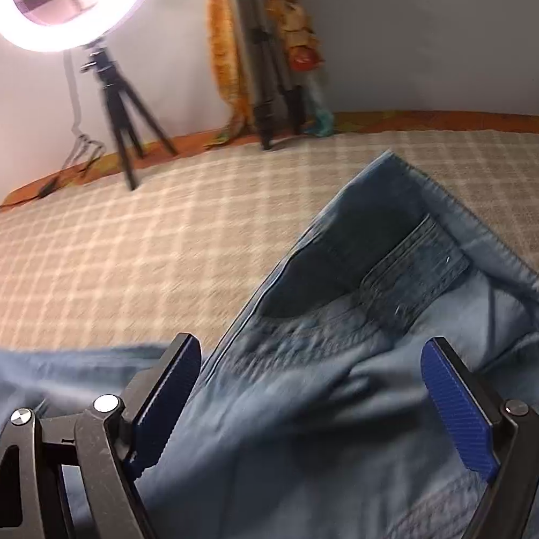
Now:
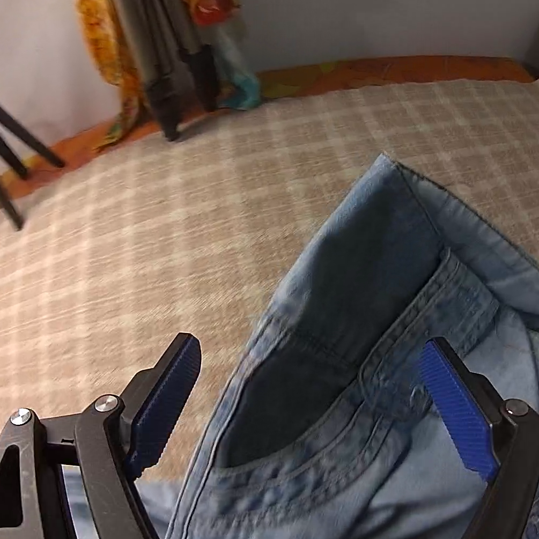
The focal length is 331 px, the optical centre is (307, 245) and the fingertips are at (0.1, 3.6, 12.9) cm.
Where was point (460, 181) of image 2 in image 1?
[468, 199]
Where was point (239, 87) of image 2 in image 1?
[319, 120]
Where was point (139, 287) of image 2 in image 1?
[226, 234]
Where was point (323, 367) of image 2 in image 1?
[338, 270]
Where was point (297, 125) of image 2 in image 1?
[356, 151]
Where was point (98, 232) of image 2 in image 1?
[201, 198]
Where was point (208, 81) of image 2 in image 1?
[297, 112]
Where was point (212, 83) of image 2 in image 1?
[300, 114]
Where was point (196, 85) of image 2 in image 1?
[288, 113]
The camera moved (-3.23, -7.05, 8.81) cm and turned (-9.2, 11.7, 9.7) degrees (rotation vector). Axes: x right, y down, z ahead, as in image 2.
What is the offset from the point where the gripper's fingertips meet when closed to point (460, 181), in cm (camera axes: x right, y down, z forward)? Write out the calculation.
Match in image 1: (468, 199)
Lens distortion: significant, but it mostly cancels in the depth
Without the rotation = (468, 199) rotated by (9.2, -11.7, -9.7) degrees = (382, 128)
Shift in x = 382 - 460 = -78 px
Pixels from centre = 382 - 307 = 75 px
Depth = (focal length * move right - pixels from centre * move ahead) / shift = (331 * (-3.23) - 75 * 8.81) / (-78) = (-1069.13 - 660.75) / (-78) = -1729.88 / (-78) = 22.2 cm
Right of the camera: about 11.3 cm
Down from the camera: about -4.7 cm
Offset = (right, down, depth) - fingertips = (11.3, -4.7, 22.2) - (0.1, 3.6, 12.9) = (11.2, -8.3, 9.3) cm
Would closing now pinch that exact spot? no
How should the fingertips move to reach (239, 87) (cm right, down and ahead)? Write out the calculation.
Match in image 1: (319, 120)
Lens distortion: too large to triangulate
Depth by eye: about 28.1 cm
Right of the camera: about -6.4 cm
Down from the camera: about -14.9 cm
Offset = (right, down, depth) - fingertips = (-6.4, -14.9, 28.1) - (0.1, 3.6, 12.9) = (-6.5, -18.5, 15.2) cm
Would closing now pinch that exact spot? no
